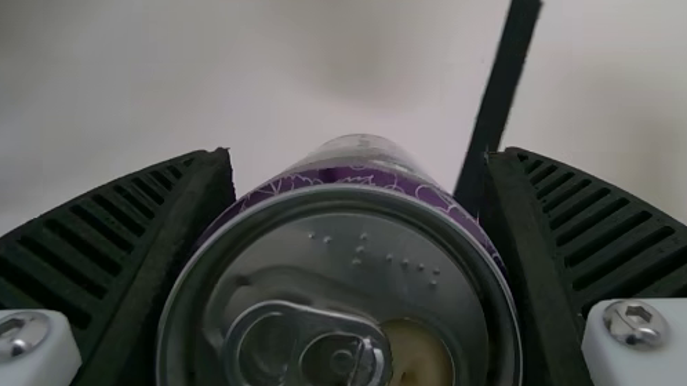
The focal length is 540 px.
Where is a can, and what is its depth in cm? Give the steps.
Pixel: (338, 323)
Opposite edges: (168, 297), (511, 297)
Apparent size = 511 - 168 = 343 px
True size ≈ 5.0 cm
Depth = focal length × true size / apparent size = 540 × 5.0 / 343 = 7.9 cm
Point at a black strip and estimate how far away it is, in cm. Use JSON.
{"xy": [523, 13], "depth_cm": 32.9}
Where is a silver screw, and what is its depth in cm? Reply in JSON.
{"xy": [633, 321], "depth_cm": 6.3}
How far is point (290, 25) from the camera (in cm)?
32.2
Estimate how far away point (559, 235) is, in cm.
8.8
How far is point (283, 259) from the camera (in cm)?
8.2
